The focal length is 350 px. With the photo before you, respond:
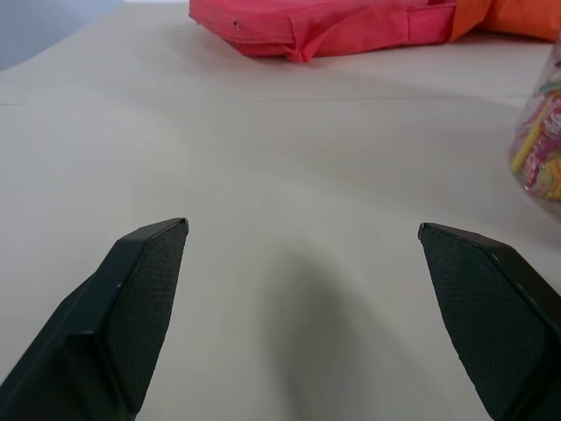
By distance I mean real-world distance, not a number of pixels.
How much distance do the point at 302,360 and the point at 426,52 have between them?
0.323 meters

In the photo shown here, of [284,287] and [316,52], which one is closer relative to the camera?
[284,287]

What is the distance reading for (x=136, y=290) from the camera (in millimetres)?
67

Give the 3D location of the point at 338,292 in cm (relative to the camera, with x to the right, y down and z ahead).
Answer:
(2.1, 2.9, 12.5)

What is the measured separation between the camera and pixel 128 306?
6.4 centimetres

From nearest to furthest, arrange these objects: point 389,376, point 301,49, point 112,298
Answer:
1. point 112,298
2. point 389,376
3. point 301,49

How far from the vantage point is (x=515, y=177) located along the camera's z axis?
0.176 m

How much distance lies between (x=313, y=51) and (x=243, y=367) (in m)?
0.280

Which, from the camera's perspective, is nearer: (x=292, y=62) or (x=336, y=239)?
(x=336, y=239)

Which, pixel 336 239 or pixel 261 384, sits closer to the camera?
pixel 261 384

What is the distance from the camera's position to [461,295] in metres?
0.079

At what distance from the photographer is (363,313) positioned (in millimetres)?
118

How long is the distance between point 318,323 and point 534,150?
0.467 ft

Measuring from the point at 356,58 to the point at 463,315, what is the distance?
29.4 cm

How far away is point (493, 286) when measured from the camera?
2.69 inches

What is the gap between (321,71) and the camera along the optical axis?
0.292 metres

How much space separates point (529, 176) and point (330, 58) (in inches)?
8.25

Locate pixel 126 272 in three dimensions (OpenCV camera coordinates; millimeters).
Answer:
(-29, 11, 65)

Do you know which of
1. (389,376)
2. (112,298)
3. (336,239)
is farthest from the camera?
(336,239)

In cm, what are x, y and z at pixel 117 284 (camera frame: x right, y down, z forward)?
(-3.0, 1.3, 6.3)

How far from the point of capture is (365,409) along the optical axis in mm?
94

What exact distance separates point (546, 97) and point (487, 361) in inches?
6.15

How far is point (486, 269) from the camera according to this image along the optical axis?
7.1 centimetres
